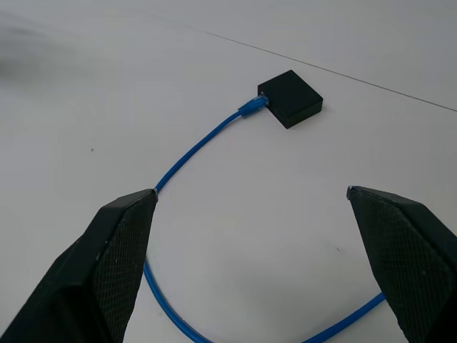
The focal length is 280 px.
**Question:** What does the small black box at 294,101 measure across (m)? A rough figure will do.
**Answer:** The small black box at 294,101: about 0.05 metres.

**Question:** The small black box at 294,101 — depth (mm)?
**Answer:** The depth is 275 millimetres.

